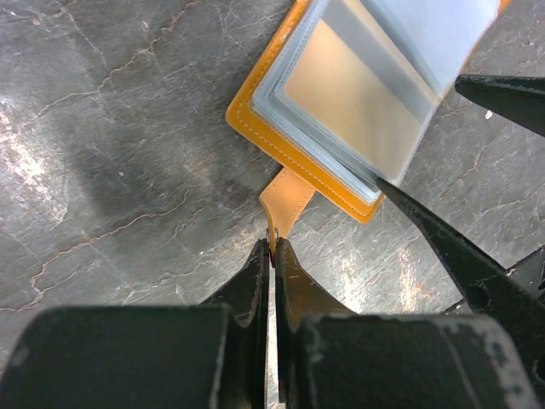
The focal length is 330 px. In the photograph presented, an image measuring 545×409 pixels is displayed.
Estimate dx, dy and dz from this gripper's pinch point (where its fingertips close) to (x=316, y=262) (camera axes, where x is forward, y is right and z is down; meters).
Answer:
(0.041, 0.024, 0.013)

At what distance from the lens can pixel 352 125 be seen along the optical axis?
16.3 centimetres

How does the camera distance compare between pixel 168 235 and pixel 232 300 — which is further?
pixel 168 235

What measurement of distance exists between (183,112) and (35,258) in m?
0.079

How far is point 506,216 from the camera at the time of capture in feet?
0.897

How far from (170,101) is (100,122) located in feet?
0.087

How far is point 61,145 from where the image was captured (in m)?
0.118

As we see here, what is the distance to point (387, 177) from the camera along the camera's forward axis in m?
0.183

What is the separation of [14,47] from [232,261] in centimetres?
11.5

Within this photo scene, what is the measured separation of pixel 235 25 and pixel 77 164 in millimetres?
81

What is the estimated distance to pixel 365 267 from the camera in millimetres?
211

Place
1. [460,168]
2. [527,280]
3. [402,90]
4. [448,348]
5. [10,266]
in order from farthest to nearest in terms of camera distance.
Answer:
[527,280], [460,168], [402,90], [10,266], [448,348]

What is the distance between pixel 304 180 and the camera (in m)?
0.162

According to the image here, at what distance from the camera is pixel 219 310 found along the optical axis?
0.034 meters

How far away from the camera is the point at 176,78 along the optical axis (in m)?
0.129

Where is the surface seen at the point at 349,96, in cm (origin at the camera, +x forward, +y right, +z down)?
(15.7, 3.4, -5.1)

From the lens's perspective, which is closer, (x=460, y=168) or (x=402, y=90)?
(x=402, y=90)

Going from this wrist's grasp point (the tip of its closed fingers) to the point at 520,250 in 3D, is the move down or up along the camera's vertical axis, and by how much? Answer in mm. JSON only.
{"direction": "down", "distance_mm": 22}

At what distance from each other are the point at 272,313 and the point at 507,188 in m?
0.265

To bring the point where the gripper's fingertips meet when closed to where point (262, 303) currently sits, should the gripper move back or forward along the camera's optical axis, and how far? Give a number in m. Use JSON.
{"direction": "back", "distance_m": 0.066}

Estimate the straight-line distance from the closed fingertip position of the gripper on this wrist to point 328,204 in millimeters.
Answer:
48

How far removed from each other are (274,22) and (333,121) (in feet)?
0.163

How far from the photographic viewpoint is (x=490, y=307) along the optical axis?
0.109m

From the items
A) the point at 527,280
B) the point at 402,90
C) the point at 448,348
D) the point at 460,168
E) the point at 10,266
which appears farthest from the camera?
the point at 527,280

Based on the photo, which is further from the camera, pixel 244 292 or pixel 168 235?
pixel 168 235

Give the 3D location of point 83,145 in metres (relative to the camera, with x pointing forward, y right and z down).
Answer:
(0.121, -0.071, -0.022)

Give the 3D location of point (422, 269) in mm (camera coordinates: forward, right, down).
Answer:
(240, 105, 46)
